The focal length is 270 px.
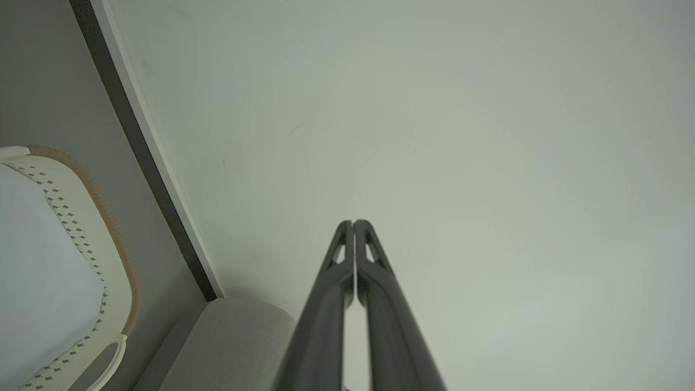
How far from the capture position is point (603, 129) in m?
0.512

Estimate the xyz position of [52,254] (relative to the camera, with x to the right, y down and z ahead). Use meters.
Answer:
(-0.418, 0.066, 0.352)

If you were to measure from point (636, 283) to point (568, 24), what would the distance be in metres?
0.743

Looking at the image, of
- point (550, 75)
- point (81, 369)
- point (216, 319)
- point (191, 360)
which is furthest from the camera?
point (216, 319)

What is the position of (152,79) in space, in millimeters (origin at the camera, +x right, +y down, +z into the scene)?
(-380, -250, 499)

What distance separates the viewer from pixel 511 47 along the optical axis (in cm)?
45.1

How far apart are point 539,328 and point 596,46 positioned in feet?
2.677

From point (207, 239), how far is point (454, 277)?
700 millimetres

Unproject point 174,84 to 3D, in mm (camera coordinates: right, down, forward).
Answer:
(-339, -239, 504)

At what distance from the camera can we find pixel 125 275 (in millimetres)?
404

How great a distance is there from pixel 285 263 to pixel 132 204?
38.9 cm

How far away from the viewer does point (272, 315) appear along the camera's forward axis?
2.208 feet

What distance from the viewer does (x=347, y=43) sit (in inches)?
18.07

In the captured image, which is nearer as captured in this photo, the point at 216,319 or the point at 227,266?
the point at 216,319

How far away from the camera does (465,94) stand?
0.496 meters

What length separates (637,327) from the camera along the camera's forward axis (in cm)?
80.9

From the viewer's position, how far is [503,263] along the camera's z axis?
718mm

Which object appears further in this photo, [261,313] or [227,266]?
[227,266]

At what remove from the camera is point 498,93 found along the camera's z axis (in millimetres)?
493

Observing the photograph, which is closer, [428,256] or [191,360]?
[191,360]

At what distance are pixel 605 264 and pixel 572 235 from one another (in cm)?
15.4

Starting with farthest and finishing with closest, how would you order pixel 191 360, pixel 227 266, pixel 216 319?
pixel 227 266 → pixel 216 319 → pixel 191 360

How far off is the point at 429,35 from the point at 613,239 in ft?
2.226
